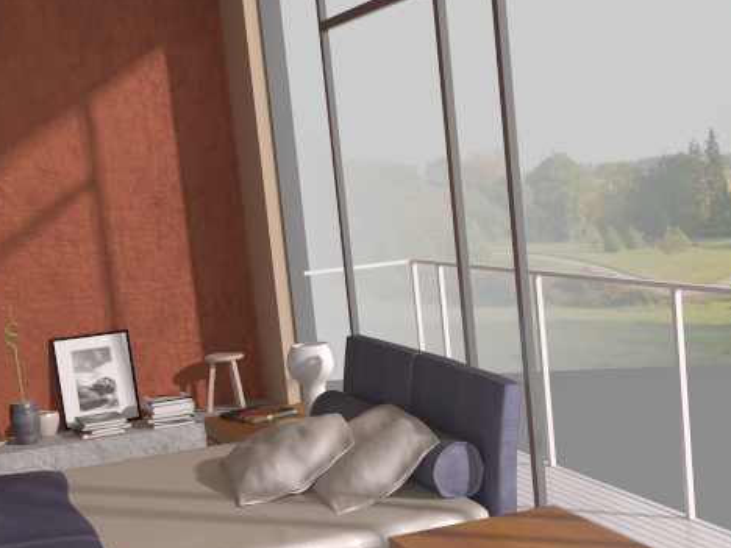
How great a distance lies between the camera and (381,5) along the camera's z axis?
642cm

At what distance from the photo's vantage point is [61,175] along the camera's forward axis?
8.49 metres

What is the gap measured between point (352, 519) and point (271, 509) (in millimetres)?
370

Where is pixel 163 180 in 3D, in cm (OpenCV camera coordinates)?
(-123, -56, 868)

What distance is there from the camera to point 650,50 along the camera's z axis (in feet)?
78.8

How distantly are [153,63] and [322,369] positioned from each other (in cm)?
316

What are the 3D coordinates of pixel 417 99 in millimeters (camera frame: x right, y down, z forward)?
(971, -3174, 25630)

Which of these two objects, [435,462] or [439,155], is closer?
[435,462]

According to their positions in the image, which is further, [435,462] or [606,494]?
[606,494]

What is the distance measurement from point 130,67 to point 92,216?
92 cm

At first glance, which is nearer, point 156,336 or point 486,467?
point 486,467

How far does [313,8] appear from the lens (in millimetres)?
26162

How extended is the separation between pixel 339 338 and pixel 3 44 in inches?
731

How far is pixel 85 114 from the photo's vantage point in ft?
27.9

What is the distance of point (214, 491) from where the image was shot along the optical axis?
5.01 metres

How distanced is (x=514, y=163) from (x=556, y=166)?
19.8m

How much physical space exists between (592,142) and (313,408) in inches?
764

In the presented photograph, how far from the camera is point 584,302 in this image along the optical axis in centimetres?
2488

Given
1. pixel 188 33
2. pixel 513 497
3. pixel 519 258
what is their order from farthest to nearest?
pixel 188 33 > pixel 519 258 > pixel 513 497

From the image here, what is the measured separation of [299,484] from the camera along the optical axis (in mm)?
4791

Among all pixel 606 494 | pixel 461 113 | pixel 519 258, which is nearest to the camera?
pixel 519 258

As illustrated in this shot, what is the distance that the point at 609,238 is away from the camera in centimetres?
2461

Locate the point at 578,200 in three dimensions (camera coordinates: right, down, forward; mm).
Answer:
(3812, -1313, 24736)
